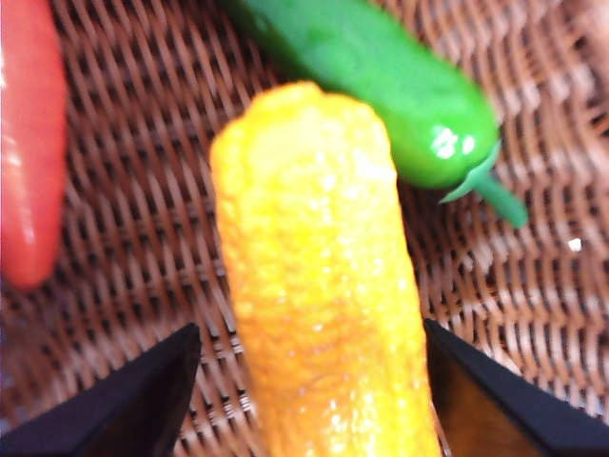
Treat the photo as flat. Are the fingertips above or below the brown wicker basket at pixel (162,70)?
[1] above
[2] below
2
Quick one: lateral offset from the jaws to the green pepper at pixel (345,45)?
right 0.8 centimetres
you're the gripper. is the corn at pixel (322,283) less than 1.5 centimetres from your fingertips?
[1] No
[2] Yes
1
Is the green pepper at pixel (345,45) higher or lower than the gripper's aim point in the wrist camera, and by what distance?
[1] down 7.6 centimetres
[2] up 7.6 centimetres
2
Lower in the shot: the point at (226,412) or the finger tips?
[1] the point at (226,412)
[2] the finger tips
1
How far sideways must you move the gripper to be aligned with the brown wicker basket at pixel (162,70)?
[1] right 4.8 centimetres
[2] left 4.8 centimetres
2
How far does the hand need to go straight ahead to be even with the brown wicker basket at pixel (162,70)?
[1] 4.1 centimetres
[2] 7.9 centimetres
1
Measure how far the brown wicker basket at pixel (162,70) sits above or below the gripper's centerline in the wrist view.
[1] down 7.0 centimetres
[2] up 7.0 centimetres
2
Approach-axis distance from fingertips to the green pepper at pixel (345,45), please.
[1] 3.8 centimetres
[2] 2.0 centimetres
2
